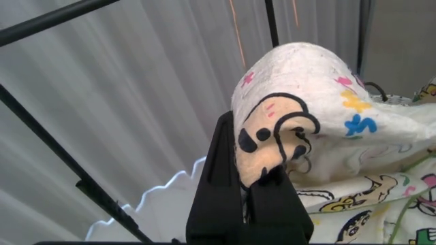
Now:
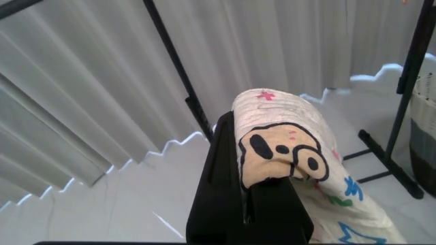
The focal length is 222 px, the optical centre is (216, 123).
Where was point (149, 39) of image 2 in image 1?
[44, 118]
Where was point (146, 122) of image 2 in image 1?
[56, 210]
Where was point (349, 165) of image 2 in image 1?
hidden
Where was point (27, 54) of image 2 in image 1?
out of view
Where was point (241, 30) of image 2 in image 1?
[147, 96]
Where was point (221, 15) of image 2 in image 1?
[123, 85]
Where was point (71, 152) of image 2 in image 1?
out of view
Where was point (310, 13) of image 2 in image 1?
[208, 74]
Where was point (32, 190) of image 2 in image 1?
out of view
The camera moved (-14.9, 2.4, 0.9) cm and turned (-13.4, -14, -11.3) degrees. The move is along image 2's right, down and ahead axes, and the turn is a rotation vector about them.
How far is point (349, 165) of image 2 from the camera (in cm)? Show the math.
Same point in image 1: hidden, so can't triangulate
Depth ≈ 113.6 cm
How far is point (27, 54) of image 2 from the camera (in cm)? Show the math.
Same point in image 1: out of view, so can't triangulate
Depth ≈ 103.1 cm
